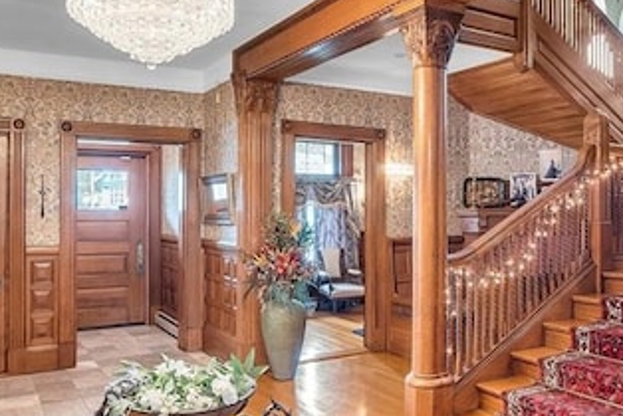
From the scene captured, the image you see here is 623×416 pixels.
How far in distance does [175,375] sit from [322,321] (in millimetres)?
6439

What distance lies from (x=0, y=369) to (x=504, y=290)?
4.42 metres

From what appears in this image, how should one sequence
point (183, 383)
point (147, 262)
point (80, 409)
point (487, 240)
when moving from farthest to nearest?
point (147, 262) → point (80, 409) → point (487, 240) → point (183, 383)

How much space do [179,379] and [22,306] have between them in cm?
430

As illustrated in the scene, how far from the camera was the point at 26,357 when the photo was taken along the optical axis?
18.3 ft

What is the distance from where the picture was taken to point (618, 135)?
5627mm

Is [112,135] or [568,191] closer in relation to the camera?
[568,191]

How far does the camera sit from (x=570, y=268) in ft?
13.9

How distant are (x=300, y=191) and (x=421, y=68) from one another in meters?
6.17

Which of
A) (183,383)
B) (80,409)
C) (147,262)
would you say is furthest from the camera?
(147,262)

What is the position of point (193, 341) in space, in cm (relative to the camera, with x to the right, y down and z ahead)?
(-124, 141, 643)

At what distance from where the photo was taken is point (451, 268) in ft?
12.0

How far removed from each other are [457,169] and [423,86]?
3.52 meters

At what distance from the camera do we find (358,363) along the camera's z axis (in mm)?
5948

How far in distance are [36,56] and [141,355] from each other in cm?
310

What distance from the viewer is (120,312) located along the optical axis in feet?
26.1

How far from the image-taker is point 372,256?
21.0 feet

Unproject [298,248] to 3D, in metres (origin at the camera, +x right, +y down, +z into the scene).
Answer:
(-0.12, 0.36, 5.38)

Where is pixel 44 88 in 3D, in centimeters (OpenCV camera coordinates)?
(-249, -112, 575)

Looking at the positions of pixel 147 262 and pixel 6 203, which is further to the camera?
pixel 147 262

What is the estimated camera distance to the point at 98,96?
236 inches

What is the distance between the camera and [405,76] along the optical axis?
6.58m

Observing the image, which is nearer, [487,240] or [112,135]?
[487,240]
